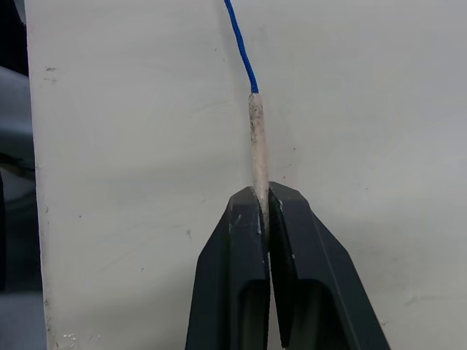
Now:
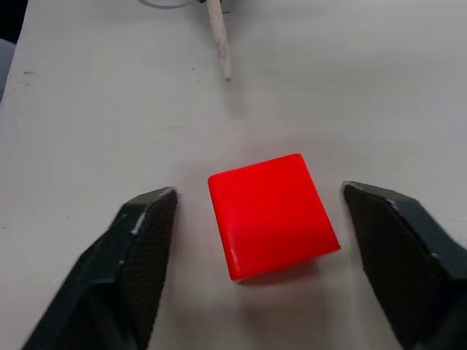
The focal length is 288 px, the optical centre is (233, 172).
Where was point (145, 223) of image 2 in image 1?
on the gripper
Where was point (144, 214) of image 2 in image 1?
on the gripper
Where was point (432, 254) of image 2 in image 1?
on the gripper
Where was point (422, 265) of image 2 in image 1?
on the gripper
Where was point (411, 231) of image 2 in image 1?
on the gripper
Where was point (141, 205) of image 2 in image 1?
on the gripper
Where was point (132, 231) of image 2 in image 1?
on the gripper
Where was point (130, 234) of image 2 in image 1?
on the gripper
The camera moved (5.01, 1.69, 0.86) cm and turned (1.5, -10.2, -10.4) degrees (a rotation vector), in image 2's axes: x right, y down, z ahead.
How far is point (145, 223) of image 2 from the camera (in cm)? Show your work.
In image 1: it moves with the camera, so can't triangulate
Depth ≈ 7.2 cm
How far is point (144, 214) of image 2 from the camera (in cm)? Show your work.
In image 1: it moves with the camera, so can't triangulate
Depth ≈ 7.3 cm
